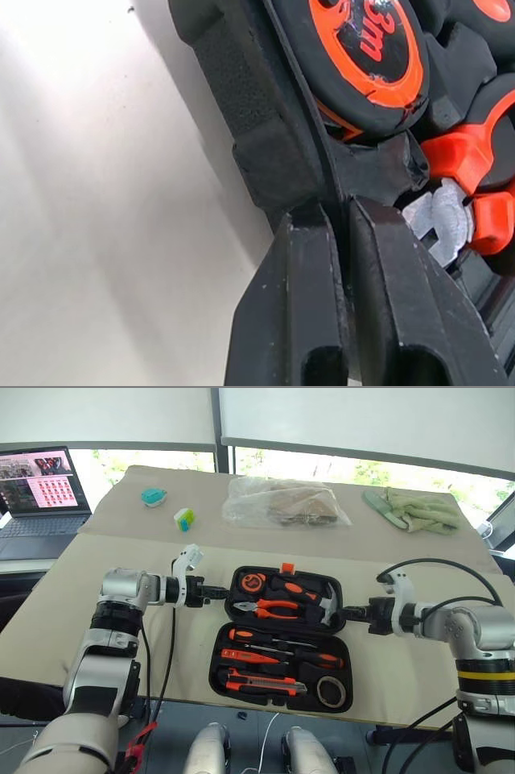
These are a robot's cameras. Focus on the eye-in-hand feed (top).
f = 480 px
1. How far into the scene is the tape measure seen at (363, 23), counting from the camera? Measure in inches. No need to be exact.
From where the picture was taken, the tape measure seen at (363, 23) is about 5 in away.
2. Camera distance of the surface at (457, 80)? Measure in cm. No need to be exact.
The estimated depth of the surface at (457, 80) from the camera is 15 cm.
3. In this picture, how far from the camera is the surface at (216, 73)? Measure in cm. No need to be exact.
From the lens, the surface at (216, 73) is about 11 cm away.
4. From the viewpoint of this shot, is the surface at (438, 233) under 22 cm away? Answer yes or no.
yes
